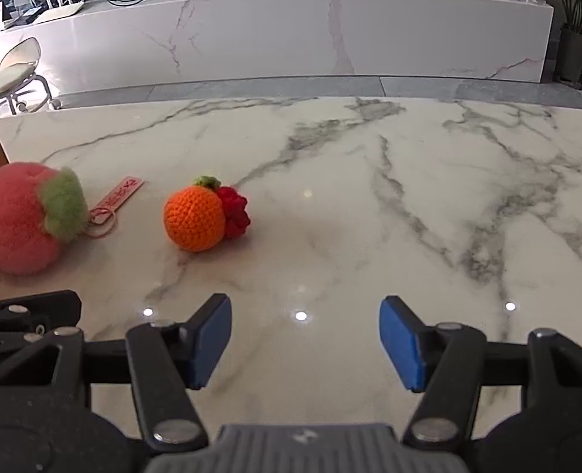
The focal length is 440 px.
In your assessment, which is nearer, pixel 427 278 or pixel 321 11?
pixel 427 278

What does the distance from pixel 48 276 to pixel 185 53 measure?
4.185 feet

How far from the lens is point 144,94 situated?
140.4 cm

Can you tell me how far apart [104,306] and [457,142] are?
0.314 m

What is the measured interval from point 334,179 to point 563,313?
0.194 metres

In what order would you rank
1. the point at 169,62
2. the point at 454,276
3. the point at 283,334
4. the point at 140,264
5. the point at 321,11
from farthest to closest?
1. the point at 169,62
2. the point at 321,11
3. the point at 140,264
4. the point at 454,276
5. the point at 283,334

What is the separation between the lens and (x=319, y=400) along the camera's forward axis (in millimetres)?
209

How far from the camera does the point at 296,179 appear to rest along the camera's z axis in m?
0.339

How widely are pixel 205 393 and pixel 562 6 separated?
6.185 ft

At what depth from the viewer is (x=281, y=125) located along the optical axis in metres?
0.402

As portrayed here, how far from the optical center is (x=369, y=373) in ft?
0.715

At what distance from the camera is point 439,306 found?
0.245 m

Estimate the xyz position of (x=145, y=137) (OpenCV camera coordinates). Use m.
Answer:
(-0.142, -0.094, 0.403)

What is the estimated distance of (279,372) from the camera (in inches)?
8.73

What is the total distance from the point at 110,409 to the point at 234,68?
136.4 cm

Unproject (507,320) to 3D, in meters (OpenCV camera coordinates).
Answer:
(0.125, 0.051, 0.232)

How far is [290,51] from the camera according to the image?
1352 millimetres

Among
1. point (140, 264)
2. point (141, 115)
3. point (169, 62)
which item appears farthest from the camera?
point (169, 62)

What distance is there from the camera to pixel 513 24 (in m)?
1.207

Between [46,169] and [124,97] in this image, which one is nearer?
[46,169]

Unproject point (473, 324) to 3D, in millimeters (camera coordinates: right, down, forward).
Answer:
(103, 52, 233)

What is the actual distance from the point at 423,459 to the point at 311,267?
221mm

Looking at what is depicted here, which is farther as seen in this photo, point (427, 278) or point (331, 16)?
point (331, 16)
